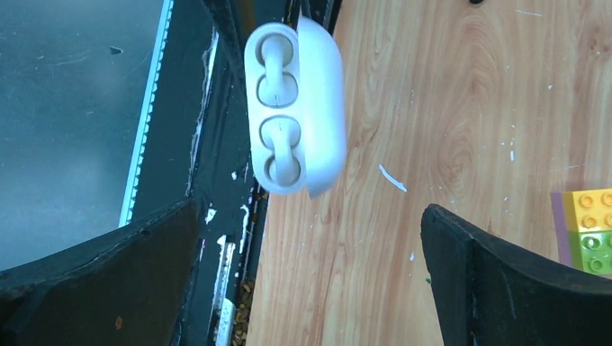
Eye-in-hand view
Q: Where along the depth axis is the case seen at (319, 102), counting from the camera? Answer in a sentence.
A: Along the camera's viewing axis, the case seen at (319, 102) is 13.0 centimetres out.
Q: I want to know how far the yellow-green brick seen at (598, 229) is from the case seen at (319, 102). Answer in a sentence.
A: Going straight from the yellow-green brick seen at (598, 229) to the case seen at (319, 102) covers 27.0 centimetres.
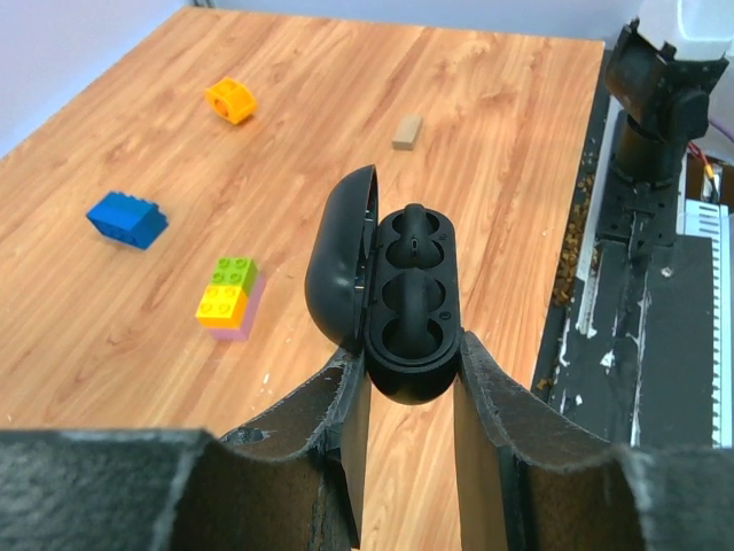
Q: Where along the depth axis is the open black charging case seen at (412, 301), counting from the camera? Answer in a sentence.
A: Along the camera's viewing axis, the open black charging case seen at (412, 301) is 12.2 centimetres out.
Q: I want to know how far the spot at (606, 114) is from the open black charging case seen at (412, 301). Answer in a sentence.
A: Going straight from the spot at (606, 114) to the open black charging case seen at (412, 301) covers 55.2 centimetres.
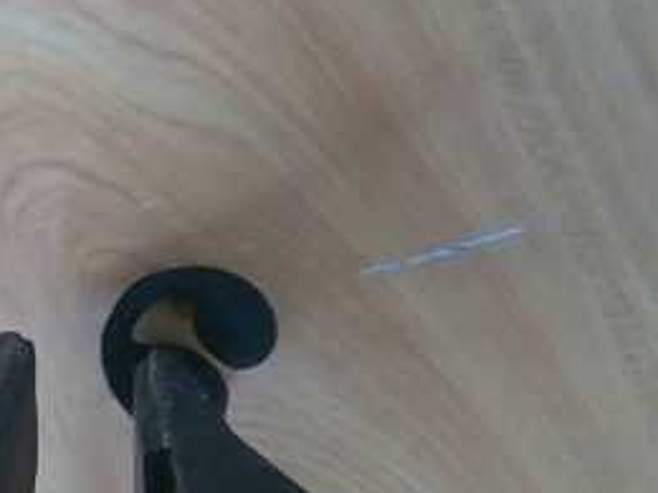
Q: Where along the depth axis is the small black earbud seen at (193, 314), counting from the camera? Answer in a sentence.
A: Along the camera's viewing axis, the small black earbud seen at (193, 314) is 15.9 centimetres out.
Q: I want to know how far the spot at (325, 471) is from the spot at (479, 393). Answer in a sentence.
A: Going straight from the spot at (325, 471) to the spot at (479, 393) covers 2.7 centimetres.
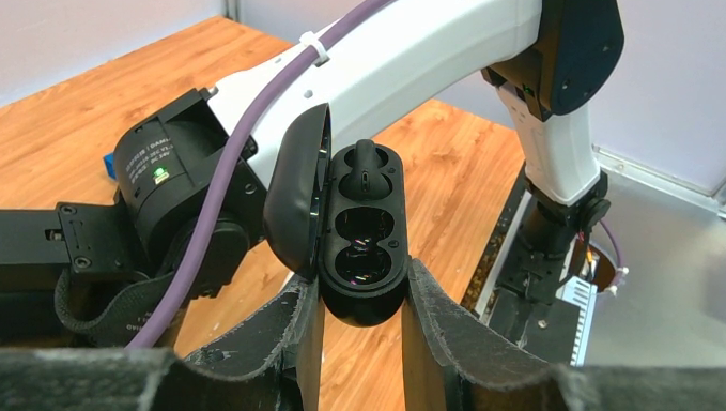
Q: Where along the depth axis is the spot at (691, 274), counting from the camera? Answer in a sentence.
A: Along the camera's viewing axis, the spot at (691, 274) is 62.0 centimetres out.
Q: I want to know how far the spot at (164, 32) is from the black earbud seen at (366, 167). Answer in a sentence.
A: Going straight from the spot at (164, 32) to the black earbud seen at (366, 167) covers 90.6 centimetres.
